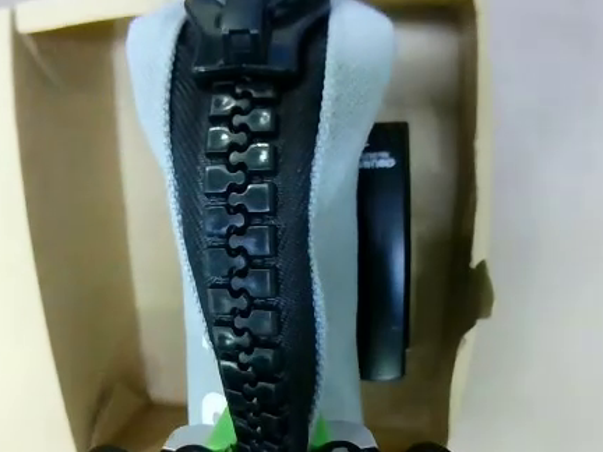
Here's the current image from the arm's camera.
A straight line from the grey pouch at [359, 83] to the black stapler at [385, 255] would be 4.7 in long.
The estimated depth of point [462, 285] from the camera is 8.5 in.
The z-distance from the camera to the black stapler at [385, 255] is 8.3 in.
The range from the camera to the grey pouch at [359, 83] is 4.0 in.
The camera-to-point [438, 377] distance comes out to 10.5 in.
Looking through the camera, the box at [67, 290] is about 9.0 in away.
